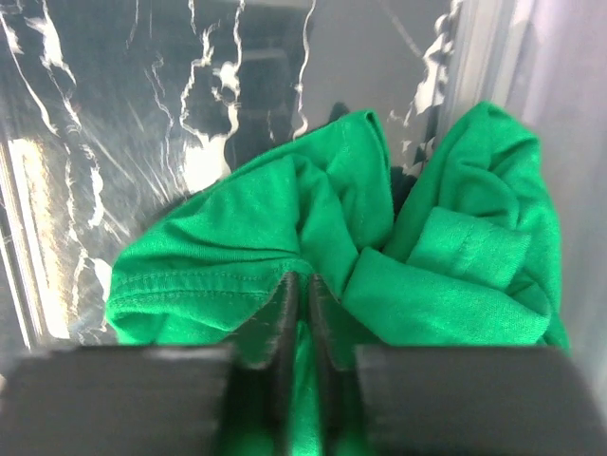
**Question:** how far the point at (148, 39) from the point at (158, 37)
Report lengths in cm.
**Answer:** 0.4cm

**Question:** Depth reading at the point at (59, 272)? Report lengths in cm.
**Answer:** 16.9cm

**Question:** Distance from the point at (59, 272) to the point at (387, 193)? Report lengths in cm.
**Answer:** 15.2cm

**Question:** the point at (418, 204) further than 22cm from cam
(yes/no)
**Answer:** No

**Question:** What depth would a depth sensor at the camera report for the point at (57, 93)? Report lengths in cm.
**Answer:** 14.2cm

**Question:** Distance from the point at (57, 93) to the point at (103, 237)? Report lengths in cm.
**Answer:** 6.1cm

**Question:** Give the depth of the point at (387, 193) relative to the camera. Report lengths in cm.
**Answer:** 15.7cm

**Question:** Quick one: the point at (103, 237) nearer the lens than the point at (158, 37)? (yes/no)
**Answer:** No

